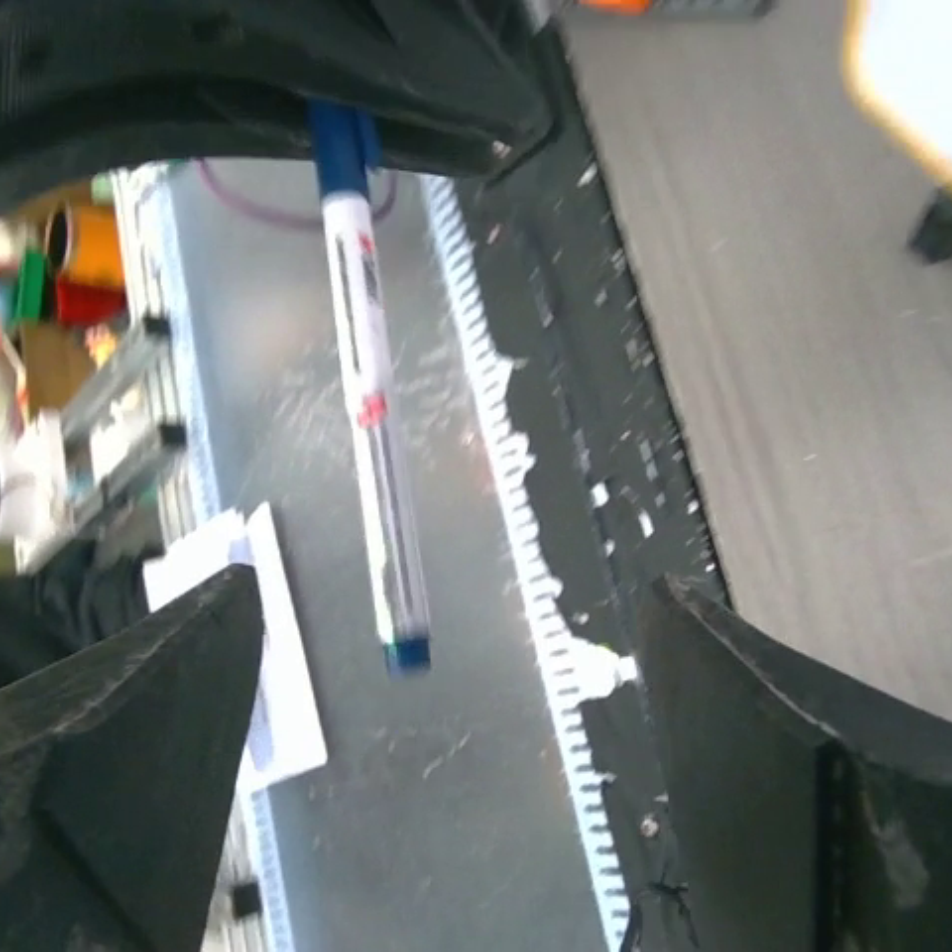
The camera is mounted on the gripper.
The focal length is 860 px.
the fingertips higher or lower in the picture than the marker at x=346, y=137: lower
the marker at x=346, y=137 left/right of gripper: left
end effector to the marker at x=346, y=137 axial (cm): 9
